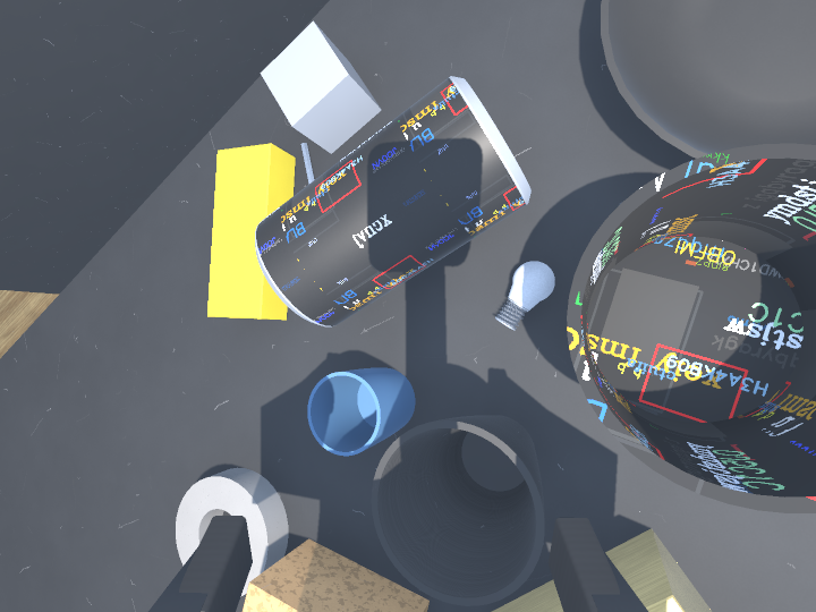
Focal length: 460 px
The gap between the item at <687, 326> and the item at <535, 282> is 0.6 inches.
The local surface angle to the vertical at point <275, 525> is 0°.
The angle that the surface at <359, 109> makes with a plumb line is 0°.
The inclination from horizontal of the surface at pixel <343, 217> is 9°.
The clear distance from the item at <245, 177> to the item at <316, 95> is 0.8 inches.
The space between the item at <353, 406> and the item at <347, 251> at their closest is 1.0 inches.
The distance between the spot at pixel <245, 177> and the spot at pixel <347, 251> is 4.4 inches.
